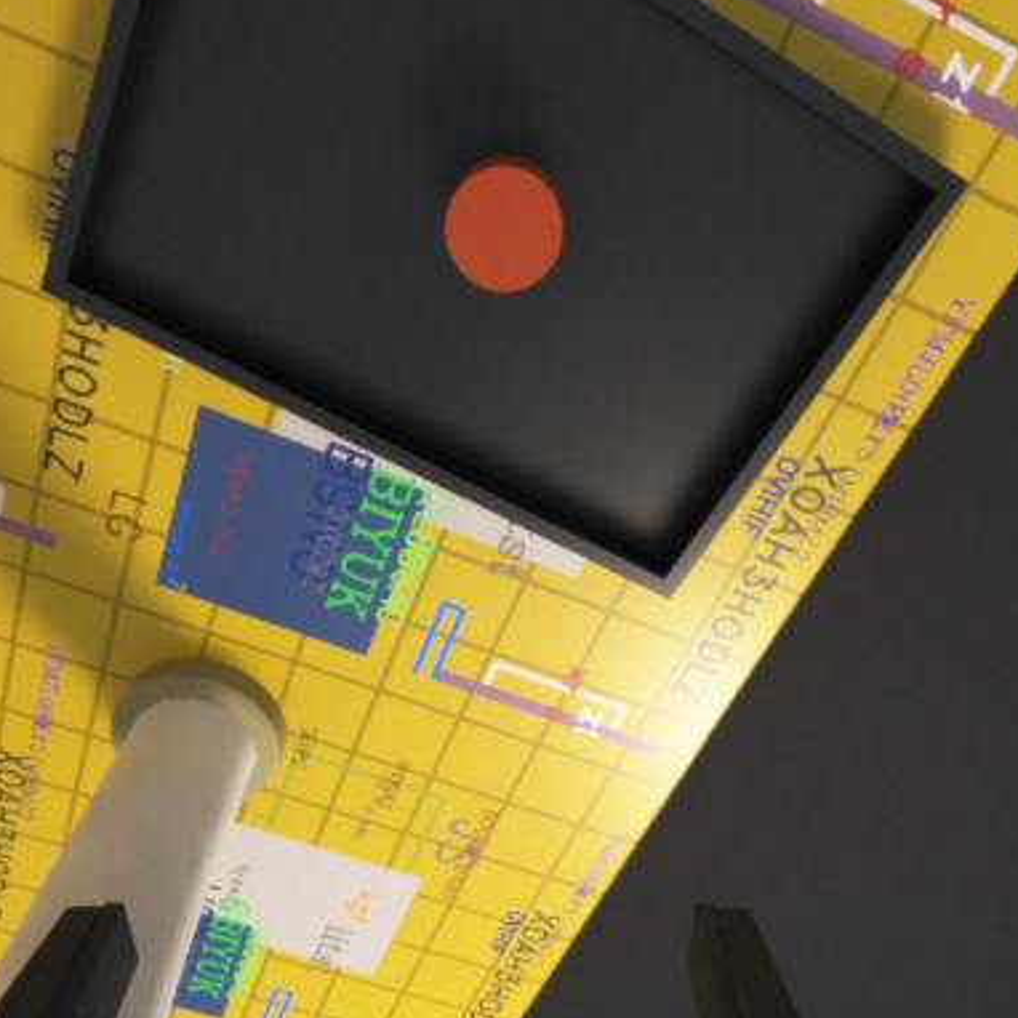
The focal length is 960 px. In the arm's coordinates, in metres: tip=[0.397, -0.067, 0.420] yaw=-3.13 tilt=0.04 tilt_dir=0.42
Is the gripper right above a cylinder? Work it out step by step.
Cylinder: pixel (505, 225)
Where the gripper would land: (499, 311)
Error right in the picture ≈ 0.003 m
Error up in the picture ≈ 0.040 m
Picture right, in the arm's axes = (cos(yaw), sin(yaw)) = (cos(-3.13), sin(-3.13)) = (-1.000, -0.012)
Picture up, in the arm's axes = (-sin(yaw), cos(yaw)) = (0.012, -1.000)
Move = error right * picture right + error up * picture up = 0.003 * (-1.000, -0.012) + 0.040 * (0.012, -1.000) = (-0.003, -0.040) m
New position = tip + move = (0.397, -0.067) + (-0.003, -0.040) = (0.394, -0.107) m
Length of the move = sqrt((-0.003)^2 + (-0.040)^2) = 0.040 m
Lined up (within 0.02 m)? 0.040 >= 0.02, so no
